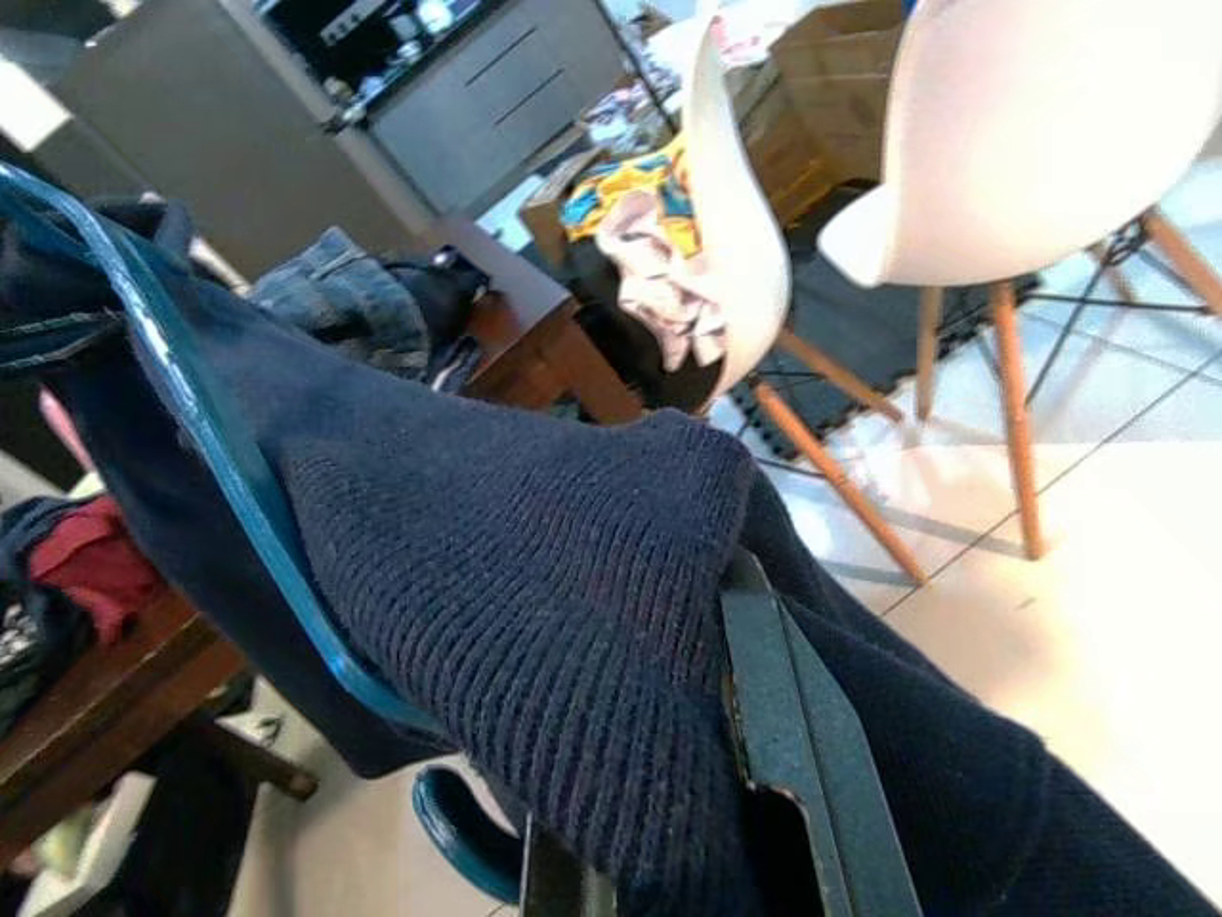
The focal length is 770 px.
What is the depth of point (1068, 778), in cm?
10.4
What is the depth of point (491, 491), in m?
0.10
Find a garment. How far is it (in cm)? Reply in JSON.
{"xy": [86, 554], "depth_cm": 76.9}
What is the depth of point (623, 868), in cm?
6.1
